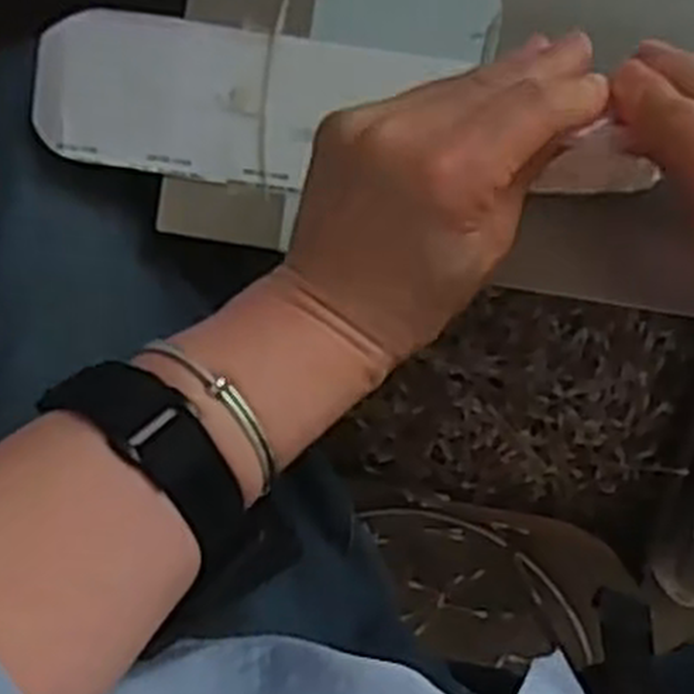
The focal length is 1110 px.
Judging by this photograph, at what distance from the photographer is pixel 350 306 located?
0.37 metres

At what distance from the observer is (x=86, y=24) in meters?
0.47

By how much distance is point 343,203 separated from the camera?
1.226ft

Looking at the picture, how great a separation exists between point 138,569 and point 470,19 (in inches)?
10.58

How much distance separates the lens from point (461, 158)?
0.35m

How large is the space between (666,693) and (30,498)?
0.884 ft

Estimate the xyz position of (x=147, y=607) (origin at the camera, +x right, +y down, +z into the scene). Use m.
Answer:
(-0.060, 0.079, 0.333)

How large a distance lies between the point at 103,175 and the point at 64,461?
19.4 centimetres

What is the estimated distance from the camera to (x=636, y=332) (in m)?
0.87

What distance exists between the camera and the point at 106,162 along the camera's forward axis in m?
0.48

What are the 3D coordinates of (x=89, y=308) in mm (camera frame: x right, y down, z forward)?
(-107, -15, 470)

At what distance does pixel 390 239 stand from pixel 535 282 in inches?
6.62

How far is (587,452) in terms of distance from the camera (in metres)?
0.86

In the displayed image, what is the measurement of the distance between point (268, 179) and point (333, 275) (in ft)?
0.36

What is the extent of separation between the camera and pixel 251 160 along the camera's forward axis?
47.1 centimetres

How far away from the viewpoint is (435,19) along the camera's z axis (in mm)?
467

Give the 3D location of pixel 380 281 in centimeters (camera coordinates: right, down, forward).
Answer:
(1.1, -2.1, 36.7)
